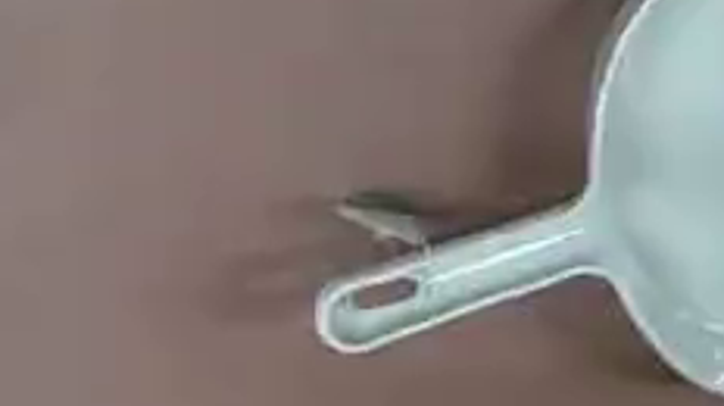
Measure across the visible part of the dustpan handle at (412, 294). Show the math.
Actual span ~ 13.6 cm
Opposite edges: (318, 328), (585, 233)
Apparent span = sqrt((585 - 318)**2 + (328 - 233)**2) = 283 px
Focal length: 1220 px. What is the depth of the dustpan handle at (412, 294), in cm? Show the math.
Depth = focal length * actual span / apparent span = 1220 * 13.6 / 283 = 58.6 cm
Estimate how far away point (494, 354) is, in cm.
60.4
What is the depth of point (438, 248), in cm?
57.4
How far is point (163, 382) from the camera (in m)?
0.607
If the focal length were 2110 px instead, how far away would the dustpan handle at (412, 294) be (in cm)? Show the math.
Depth = focal length * actual span / apparent span = 2110 * 13.6 / 283 = 101.4 cm
